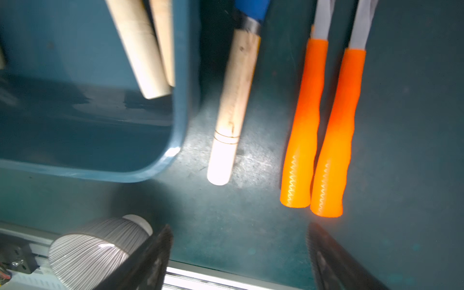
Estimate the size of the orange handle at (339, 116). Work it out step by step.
Actual size ≈ 14.0 cm
Opposite edges: (325, 216), (349, 49)
Size in the image = √((349 - 325)² + (216 - 49)²) = 169 px
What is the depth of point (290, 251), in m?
0.212
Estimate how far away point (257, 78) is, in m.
0.147
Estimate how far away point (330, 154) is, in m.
0.144
